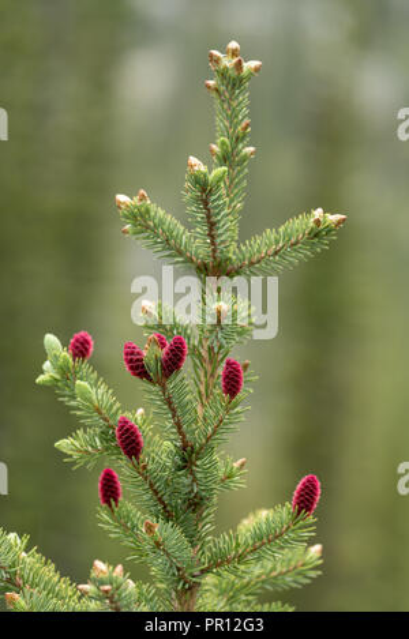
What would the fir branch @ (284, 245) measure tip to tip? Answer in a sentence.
The overall length of the fir branch @ (284, 245) works out to 2.7 inches.
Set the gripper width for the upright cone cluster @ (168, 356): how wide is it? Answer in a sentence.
The true width of the upright cone cluster @ (168, 356) is 1.2 inches.
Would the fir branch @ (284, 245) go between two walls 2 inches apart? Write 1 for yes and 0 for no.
1
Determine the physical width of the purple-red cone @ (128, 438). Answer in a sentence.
To fit around the purple-red cone @ (128, 438), the fingers should spread 0.5 inches.
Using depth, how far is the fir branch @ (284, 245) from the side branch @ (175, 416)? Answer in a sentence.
Measured in 3D, the distance from the fir branch @ (284, 245) to the side branch @ (175, 416) is 4.2 inches.
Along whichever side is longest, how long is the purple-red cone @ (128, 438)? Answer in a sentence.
The overall length of the purple-red cone @ (128, 438) works out to 0.9 inches.
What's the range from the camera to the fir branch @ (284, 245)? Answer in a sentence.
In this image, the depth of the fir branch @ (284, 245) is roughly 20.6 inches.
